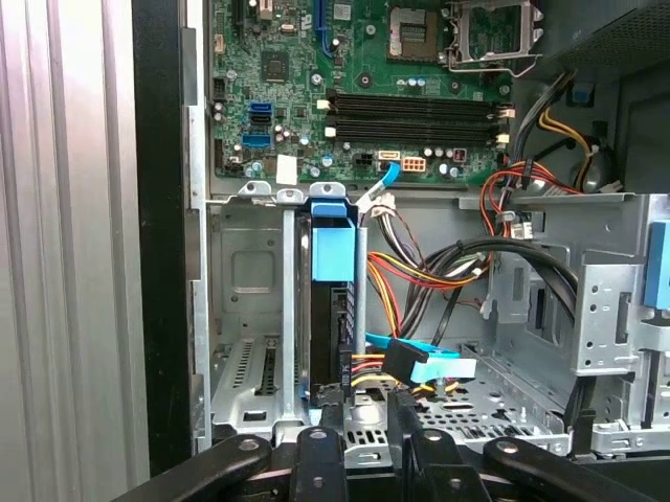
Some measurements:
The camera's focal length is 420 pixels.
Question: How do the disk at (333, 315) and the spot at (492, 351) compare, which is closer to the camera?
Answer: That would be the disk at (333, 315).

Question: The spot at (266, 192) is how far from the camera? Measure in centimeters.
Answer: Somewhere near 19.5 centimeters.

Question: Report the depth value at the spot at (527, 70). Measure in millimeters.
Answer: The spot at (527, 70) sits about 331 millimeters away.

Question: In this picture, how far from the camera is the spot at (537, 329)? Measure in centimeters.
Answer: Approximately 37.6 centimeters.

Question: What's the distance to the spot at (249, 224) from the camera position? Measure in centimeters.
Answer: I'd estimate 35.0 centimeters.

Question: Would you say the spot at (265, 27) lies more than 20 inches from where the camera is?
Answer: no

